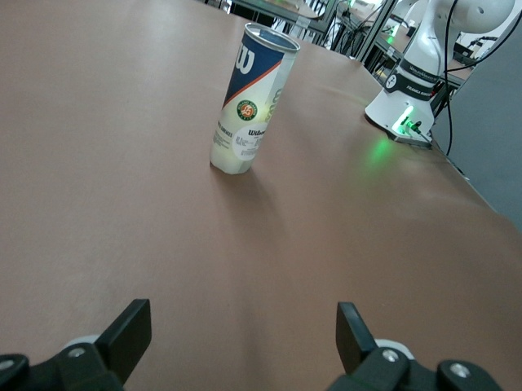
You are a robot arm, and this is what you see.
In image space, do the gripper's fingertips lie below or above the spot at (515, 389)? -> The gripper's fingertips appear above the spot at (515, 389) in the photo.
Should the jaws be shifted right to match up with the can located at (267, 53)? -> Yes.
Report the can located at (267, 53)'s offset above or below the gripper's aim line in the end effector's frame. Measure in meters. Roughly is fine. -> The up/down offset of the can located at (267, 53) from the tool axis, in the gripper frame, is 0.22 m up.
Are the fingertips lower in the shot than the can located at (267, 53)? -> Yes.
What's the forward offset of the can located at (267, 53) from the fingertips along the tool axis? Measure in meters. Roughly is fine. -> The fingertips would come level with the can located at (267, 53) after a forward move of 0.24 m.
